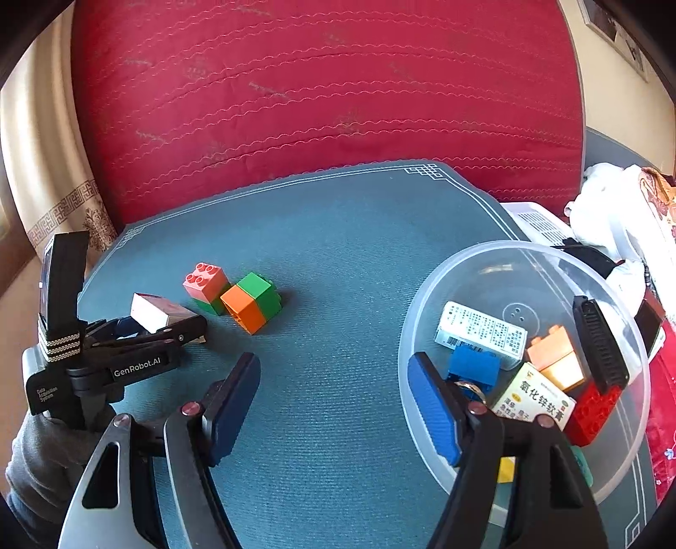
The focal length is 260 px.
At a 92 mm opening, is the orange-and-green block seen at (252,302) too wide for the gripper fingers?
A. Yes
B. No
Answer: B
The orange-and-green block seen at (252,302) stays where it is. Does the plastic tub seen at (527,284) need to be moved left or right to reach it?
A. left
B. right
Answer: A
